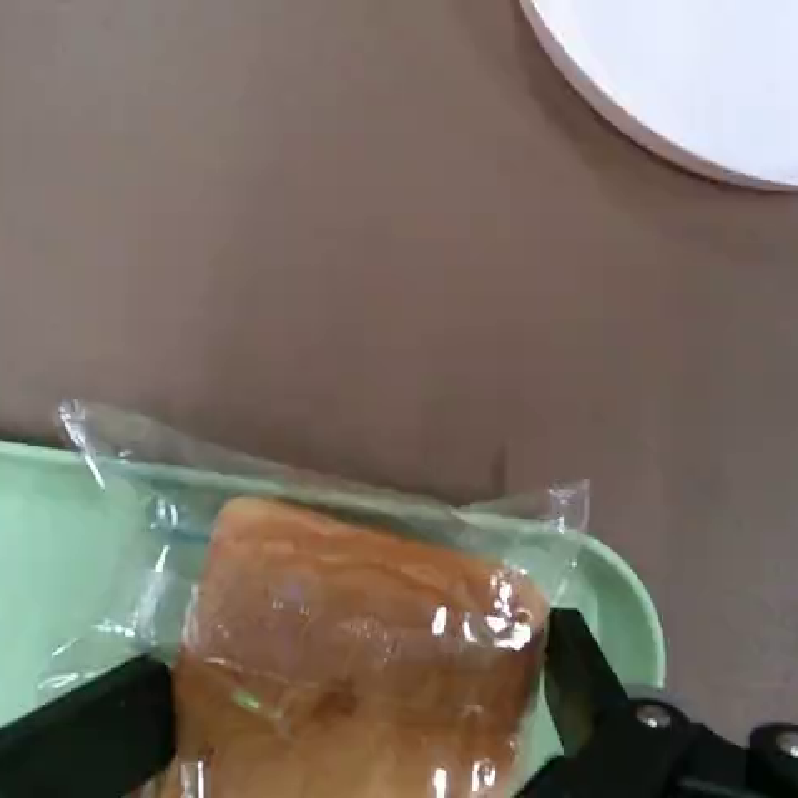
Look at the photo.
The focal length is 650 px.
Input: What move in the plane perpendicular to the gripper's axis makes the tool tip face the white plate located at (758, 92) head-on? Roughly is fine. Write numbers in words.
Output: Right by one hundred sixteen millimetres, then up by one hundred thirty-nine millimetres
Input: Along the tool's pointing axis, how far past the tip is the white plate located at (758, 92)? Roughly is fine. Write numbers in words.
Output: Fifty-three millimetres
